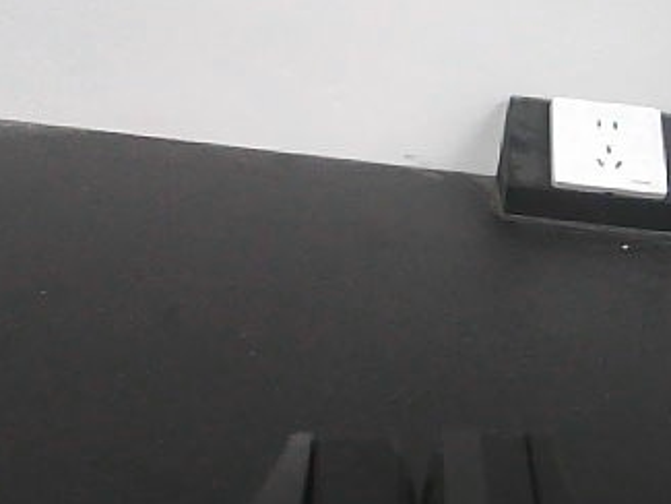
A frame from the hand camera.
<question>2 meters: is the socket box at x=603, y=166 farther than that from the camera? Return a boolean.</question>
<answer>false</answer>
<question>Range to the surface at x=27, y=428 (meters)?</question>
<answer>Close to 0.438 meters.</answer>
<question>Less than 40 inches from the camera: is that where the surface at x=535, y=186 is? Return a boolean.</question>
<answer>true</answer>
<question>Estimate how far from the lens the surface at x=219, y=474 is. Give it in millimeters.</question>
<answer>Roughly 418 millimeters from the viewpoint.</answer>
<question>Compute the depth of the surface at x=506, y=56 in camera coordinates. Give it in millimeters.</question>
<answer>Around 777 millimeters.</answer>
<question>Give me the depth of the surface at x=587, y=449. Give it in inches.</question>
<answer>It's 18.0 inches away.</answer>
